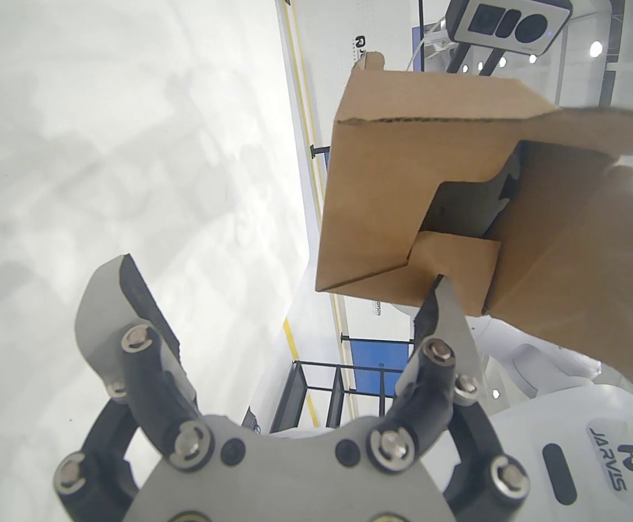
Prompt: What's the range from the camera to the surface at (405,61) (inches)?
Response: around 93.3 inches

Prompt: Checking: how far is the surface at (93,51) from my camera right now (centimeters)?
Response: around 16.6 centimeters

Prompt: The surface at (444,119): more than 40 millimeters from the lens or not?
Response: yes

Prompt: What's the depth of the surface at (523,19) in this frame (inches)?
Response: around 6.2 inches

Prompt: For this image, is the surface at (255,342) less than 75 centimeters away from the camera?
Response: yes

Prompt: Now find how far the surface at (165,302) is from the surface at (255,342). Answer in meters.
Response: around 0.219 meters

